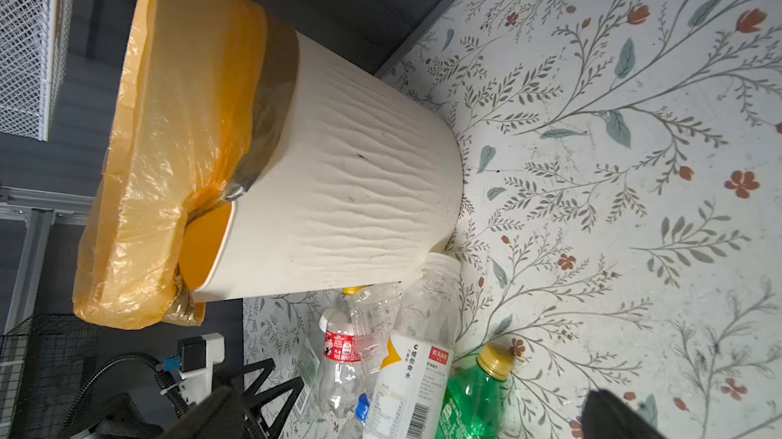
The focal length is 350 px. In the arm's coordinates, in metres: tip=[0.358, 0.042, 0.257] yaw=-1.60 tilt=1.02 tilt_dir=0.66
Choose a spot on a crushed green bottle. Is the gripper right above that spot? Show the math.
Crushed green bottle: pixel (474, 397)
Spot straight below the gripper: (647, 340)
Gap right in the picture ~ -0.138 m
Gap up in the picture ~ -0.053 m
Picture right, in the arm's axes = (cos(yaw), sin(yaw)) = (cos(-1.60), sin(-1.60)) = (-0.029, -1.000)
Picture up, in the arm's axes = (-sin(yaw), cos(yaw)) = (1.000, -0.029)
Move = gap right * picture right + gap up * picture up = -0.138 * (-0.029, -1.000) + (-0.053) * (1.000, -0.029) = (-0.049, 0.140) m
Target = tip + move = (0.358, 0.042) + (-0.049, 0.140) = (0.309, 0.182) m
Length of the move = sqrt((-0.049)**2 + 0.140**2) = 0.148 m
Lined up (within 0.02 m)? 0.148 >= 0.02, so no
